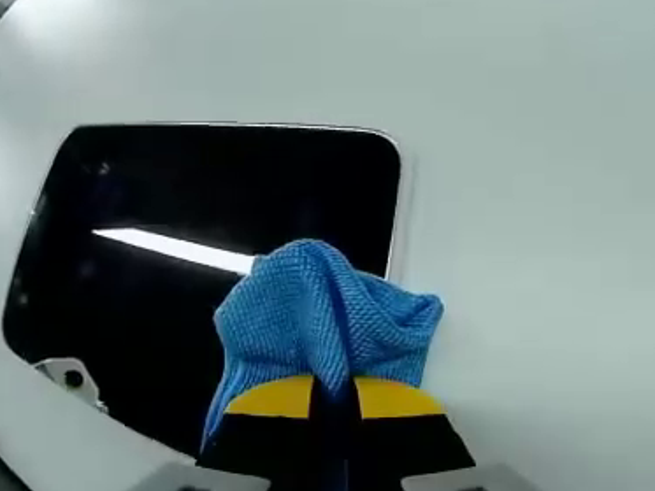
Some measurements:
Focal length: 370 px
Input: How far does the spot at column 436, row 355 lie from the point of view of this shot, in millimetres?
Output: 131 mm
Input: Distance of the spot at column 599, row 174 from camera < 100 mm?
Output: no
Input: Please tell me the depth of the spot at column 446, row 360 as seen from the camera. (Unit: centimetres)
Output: 13.0 cm
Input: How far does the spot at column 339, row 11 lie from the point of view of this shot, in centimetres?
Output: 19.6 cm
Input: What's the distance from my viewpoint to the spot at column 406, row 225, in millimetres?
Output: 148 mm
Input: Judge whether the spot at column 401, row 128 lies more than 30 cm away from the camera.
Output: no
